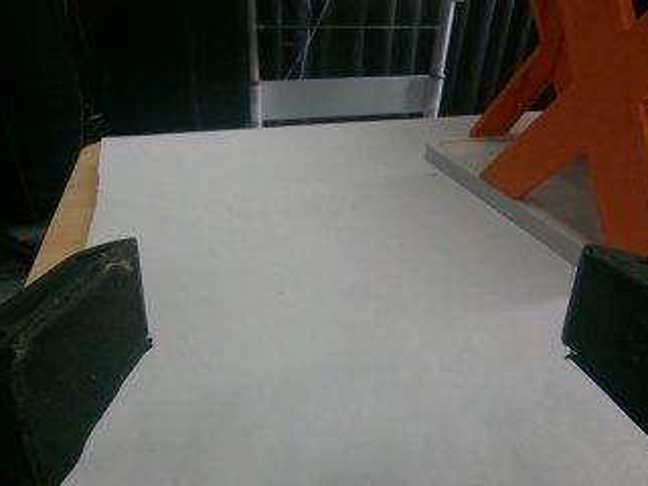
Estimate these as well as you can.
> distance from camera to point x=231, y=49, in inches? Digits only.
63.0
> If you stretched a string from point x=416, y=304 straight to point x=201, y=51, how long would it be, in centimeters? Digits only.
161.7
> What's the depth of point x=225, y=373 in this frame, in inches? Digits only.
6.6
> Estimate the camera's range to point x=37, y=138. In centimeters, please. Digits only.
125.5
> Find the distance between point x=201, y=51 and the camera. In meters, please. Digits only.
1.572
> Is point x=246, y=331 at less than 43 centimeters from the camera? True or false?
true
